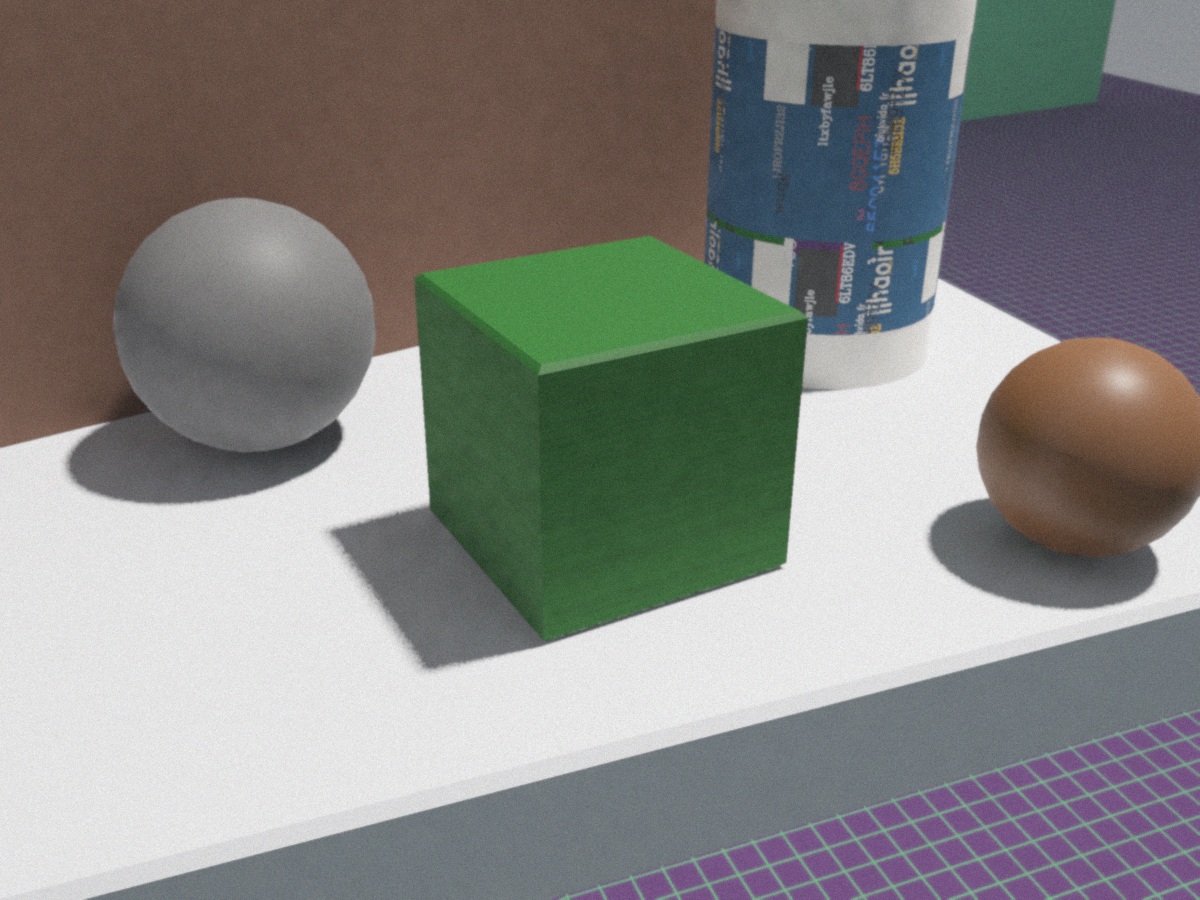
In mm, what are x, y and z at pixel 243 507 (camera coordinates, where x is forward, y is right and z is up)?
(257, -76, -12)

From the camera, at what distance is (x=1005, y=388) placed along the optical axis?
0.764 ft

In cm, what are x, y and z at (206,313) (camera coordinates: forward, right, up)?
(24.5, -8.0, 2.8)

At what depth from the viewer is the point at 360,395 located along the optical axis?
0.309m

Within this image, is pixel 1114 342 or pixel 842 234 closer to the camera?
pixel 1114 342

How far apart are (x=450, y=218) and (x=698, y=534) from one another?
146mm

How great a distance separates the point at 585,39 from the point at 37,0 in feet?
0.463

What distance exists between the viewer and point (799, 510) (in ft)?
0.842

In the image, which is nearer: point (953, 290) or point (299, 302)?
point (299, 302)

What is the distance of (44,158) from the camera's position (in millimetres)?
263

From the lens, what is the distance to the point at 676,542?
21.9cm

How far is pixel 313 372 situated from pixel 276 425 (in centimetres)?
1.5

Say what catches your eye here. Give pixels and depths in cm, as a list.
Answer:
- ball [244,325]: 24.6 cm

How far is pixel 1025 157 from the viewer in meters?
4.251

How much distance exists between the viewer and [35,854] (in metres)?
0.169

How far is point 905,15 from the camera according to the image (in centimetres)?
27.3

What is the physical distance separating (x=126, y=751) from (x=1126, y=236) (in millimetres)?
3639

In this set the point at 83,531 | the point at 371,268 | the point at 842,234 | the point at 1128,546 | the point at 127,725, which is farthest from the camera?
the point at 371,268
